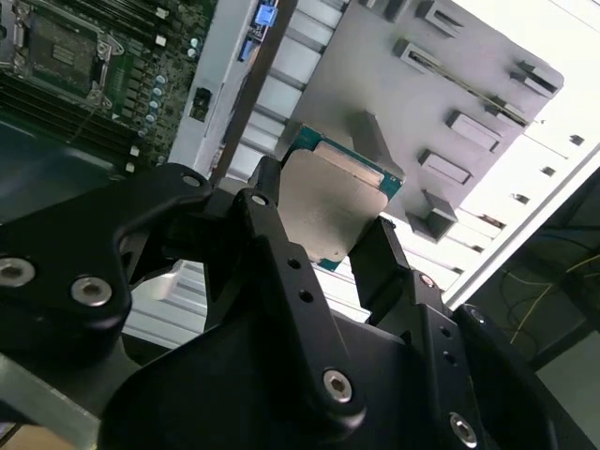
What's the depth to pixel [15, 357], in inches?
Roughly 2.1 inches from the viewpoint.

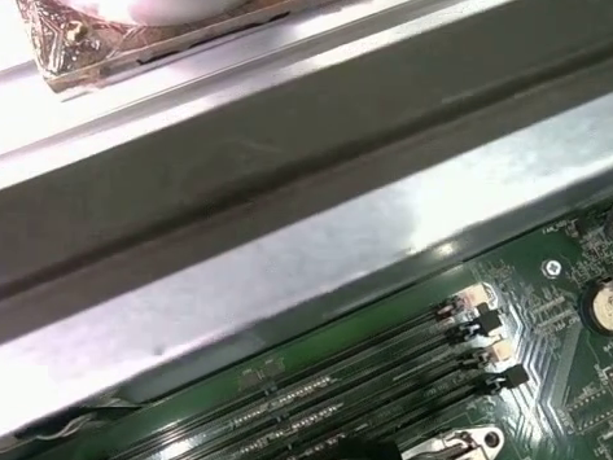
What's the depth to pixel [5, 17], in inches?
Roughly 10.0 inches from the viewpoint.

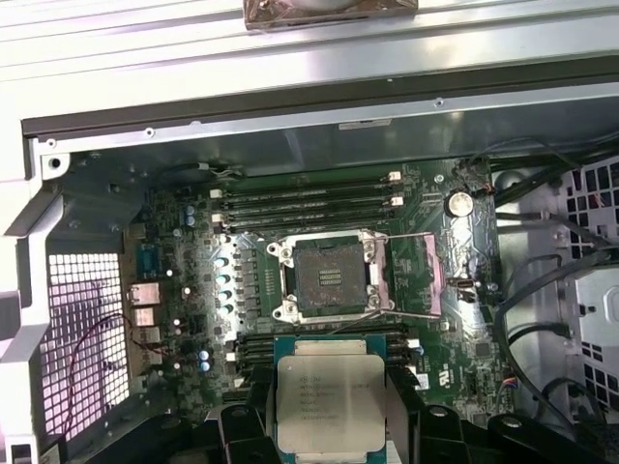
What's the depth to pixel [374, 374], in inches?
Roughly 5.8 inches from the viewpoint.

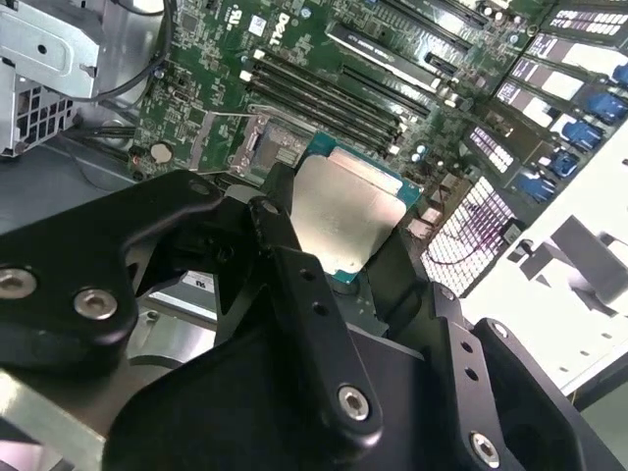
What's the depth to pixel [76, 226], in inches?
Roughly 2.8 inches from the viewpoint.

